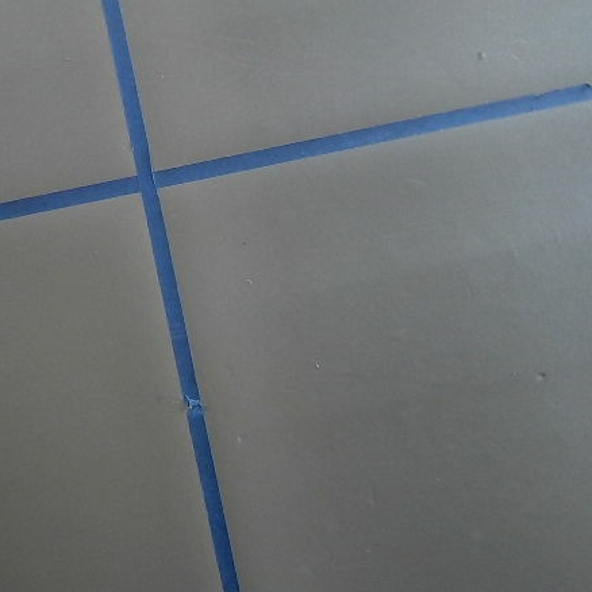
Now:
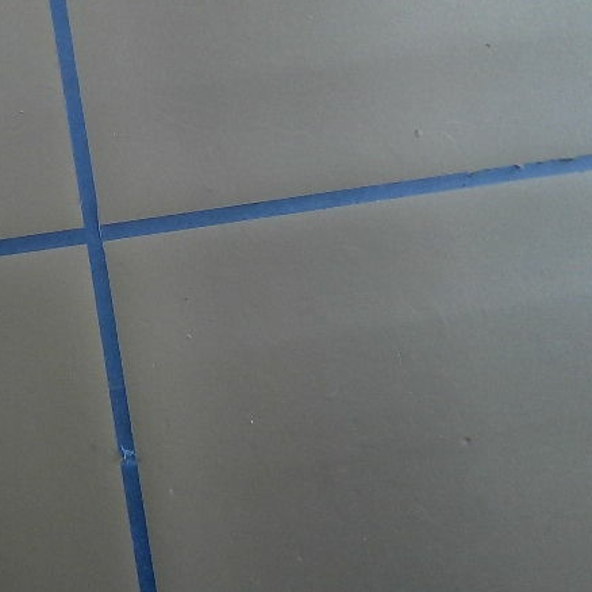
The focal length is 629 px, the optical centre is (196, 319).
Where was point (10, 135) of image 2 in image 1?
[56, 84]
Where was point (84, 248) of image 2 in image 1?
[138, 196]
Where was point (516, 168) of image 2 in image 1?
[587, 87]
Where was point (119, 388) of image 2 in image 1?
[181, 338]
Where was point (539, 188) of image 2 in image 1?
out of view
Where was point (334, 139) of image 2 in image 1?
[392, 67]
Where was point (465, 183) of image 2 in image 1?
[533, 106]
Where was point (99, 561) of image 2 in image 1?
[170, 511]
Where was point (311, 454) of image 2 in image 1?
[380, 396]
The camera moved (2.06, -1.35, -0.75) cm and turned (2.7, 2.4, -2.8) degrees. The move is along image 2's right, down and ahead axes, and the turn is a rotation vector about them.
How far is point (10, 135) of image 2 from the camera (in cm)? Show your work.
Match in image 1: (56, 84)
Lens distortion: small
Corrected for the turn = (56, 84) rotated by (-2.7, -2.4, 2.8) degrees = (42, 108)
Disparity in x = 42 - 10 = 32 px
Pixels from centre = 42 - 196 = -154 px
Depth = (focal length * move right - pixels from centre * move ahead) / disparity = (629 * 2.06 - (-154) * (-0.75)) / 32 = (1295.74 - 115.5) / 32 = 1180.24 / 32 = 36.9 cm
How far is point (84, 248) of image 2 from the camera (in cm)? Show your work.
Match in image 1: (138, 196)
Lens distortion: small
Corrected for the turn = (138, 196) rotated by (-2.7, -2.4, 2.8) degrees = (117, 223)
Disparity in x = 117 - 84 = 33 px
Pixels from centre = 117 - 196 = -79 px
Depth = (focal length * move right - pixels from centre * move ahead) / disparity = (629 * 2.06 - (-79) * (-0.75)) / 33 = (1295.74 - 59.25) / 33 = 1236.49 / 33 = 37.5 cm
